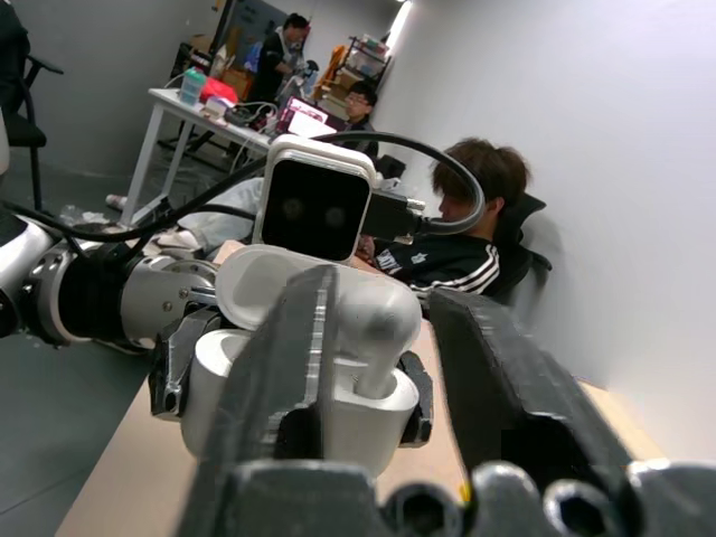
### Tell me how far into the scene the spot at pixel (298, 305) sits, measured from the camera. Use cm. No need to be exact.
8

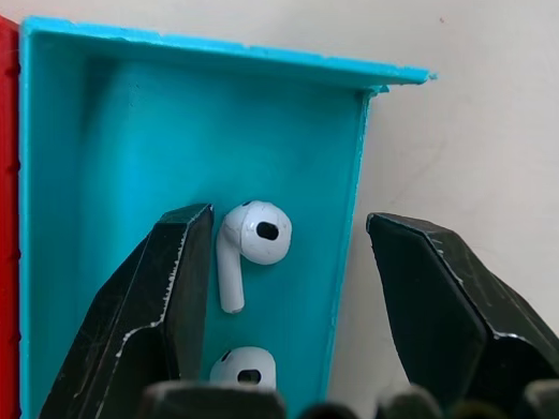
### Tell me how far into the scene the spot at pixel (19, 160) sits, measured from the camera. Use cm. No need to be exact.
8

